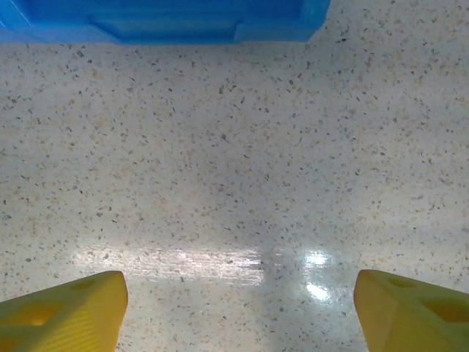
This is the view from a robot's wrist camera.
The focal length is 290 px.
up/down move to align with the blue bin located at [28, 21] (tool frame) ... 79 millimetres up.
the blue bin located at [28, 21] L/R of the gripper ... Left.
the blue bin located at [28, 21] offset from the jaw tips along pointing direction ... 86 millimetres.
